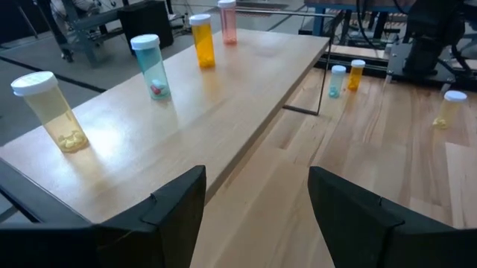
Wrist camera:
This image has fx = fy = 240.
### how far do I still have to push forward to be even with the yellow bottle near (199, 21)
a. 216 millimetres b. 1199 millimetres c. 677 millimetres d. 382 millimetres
a

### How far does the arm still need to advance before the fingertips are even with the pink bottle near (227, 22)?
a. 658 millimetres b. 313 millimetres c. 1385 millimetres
b

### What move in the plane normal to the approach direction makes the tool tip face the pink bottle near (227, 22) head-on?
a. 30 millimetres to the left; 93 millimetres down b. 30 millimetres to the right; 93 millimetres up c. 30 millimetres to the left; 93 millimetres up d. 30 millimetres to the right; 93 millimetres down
c

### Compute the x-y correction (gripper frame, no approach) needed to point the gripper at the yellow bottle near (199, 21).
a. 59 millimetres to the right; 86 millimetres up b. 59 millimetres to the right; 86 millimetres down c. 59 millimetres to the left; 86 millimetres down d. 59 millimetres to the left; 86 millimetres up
d

